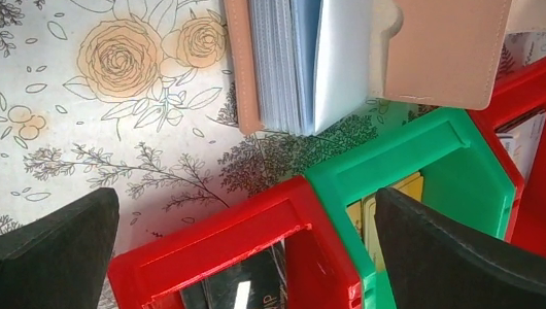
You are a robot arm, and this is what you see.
How much farther than the surface at (x=398, y=199) is the surface at (x=323, y=89) from the camera, in centimetres? Answer in JSON. -> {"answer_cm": 9.2}
Find the depth of the surface at (x=31, y=208). Give it in centimetres. Answer in JSON. -> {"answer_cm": 21.8}
What depth does the camera see the surface at (x=181, y=103) at, in centimetres? Answer in JSON. -> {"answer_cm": 23.1}
